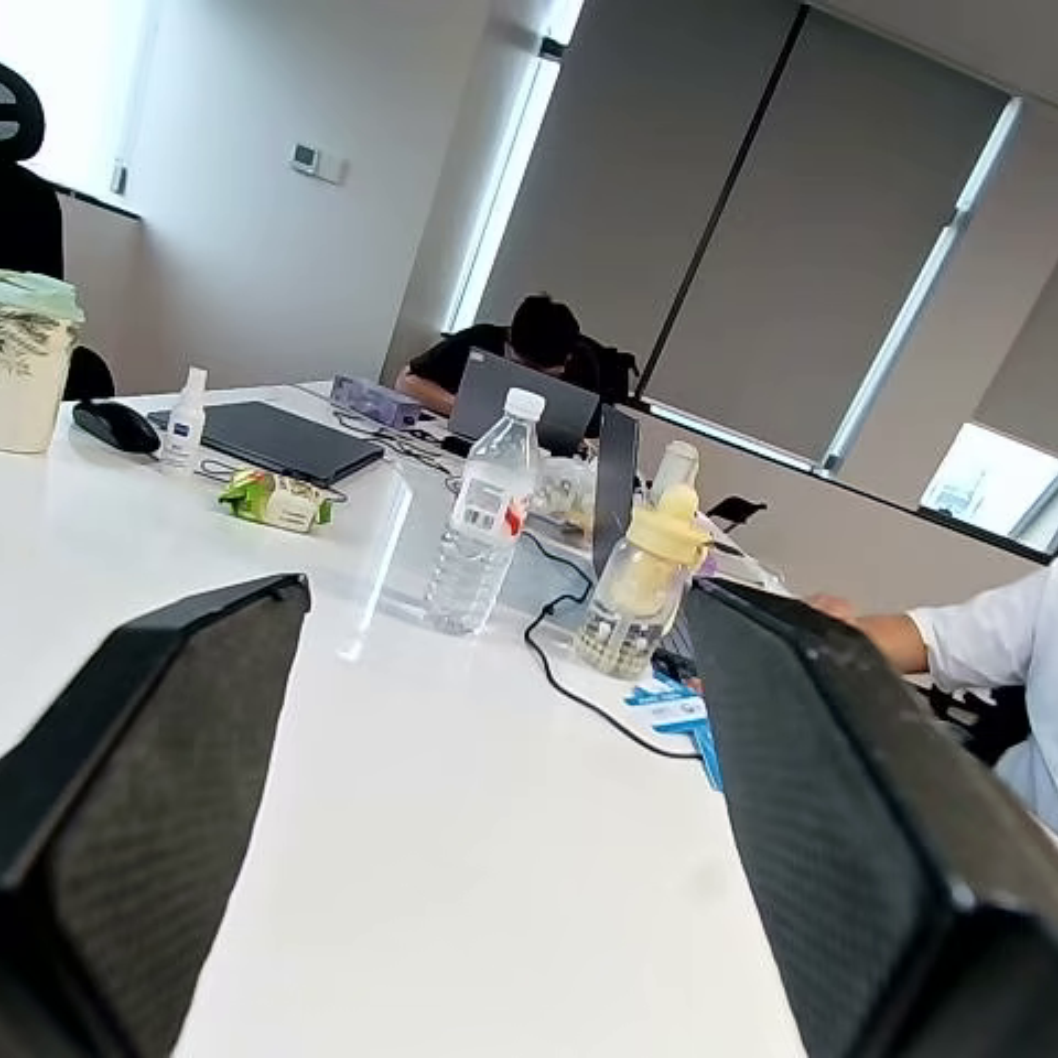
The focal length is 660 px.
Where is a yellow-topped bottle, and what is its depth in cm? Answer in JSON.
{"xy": [646, 578], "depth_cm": 66.7}
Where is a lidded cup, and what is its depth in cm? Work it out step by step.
Location: (16, 362)
Opposite edges: (9, 453), (28, 271)
Apparent span = √((28 − 9)² + (453 − 271)²) = 183 px
Real span ≈ 17.2 cm
Distance from the camera = focal length × real span / apparent span = 660 × 17.2 / 183 = 62.0 cm
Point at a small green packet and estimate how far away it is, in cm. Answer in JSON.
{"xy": [272, 501], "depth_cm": 71.4}
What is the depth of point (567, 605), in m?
0.85
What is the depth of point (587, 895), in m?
0.38
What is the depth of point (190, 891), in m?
0.07
